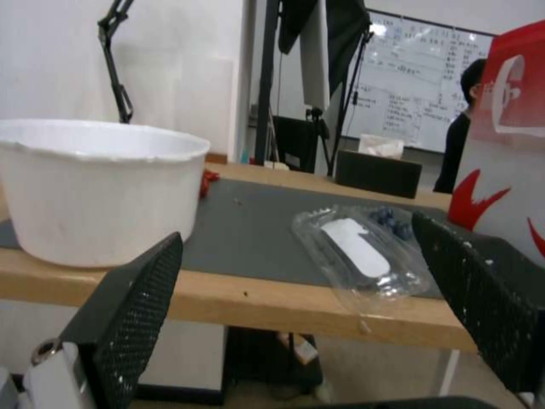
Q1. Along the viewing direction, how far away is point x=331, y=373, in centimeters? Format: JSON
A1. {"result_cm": 133.6}

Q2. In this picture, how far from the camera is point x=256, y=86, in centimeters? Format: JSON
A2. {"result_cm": 265.8}

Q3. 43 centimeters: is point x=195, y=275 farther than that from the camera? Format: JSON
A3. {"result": false}

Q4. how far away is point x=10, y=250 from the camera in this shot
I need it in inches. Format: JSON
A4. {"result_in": 10.9}

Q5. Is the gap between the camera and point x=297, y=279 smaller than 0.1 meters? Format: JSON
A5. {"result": false}

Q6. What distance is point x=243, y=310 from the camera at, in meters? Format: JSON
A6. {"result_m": 0.262}

